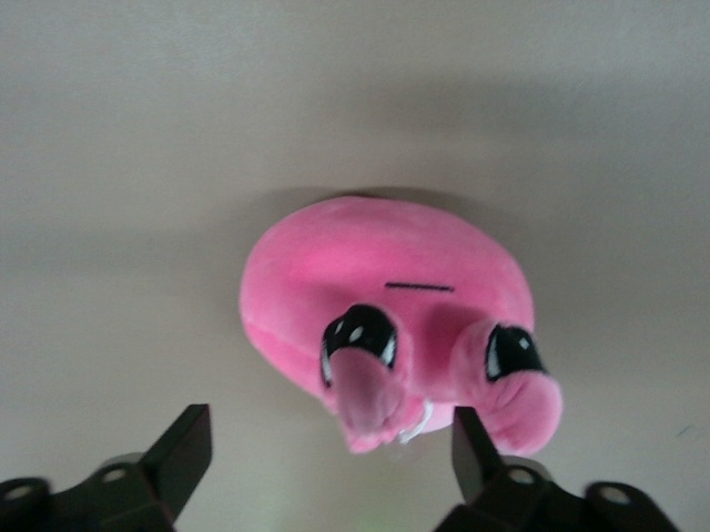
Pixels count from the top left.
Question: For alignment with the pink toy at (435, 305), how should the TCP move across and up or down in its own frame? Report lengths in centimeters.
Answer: right by 4.9, up by 4.0

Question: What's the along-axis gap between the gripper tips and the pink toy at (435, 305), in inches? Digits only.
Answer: 2.2

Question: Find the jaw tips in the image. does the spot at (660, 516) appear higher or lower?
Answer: lower

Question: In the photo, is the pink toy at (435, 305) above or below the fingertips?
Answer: above

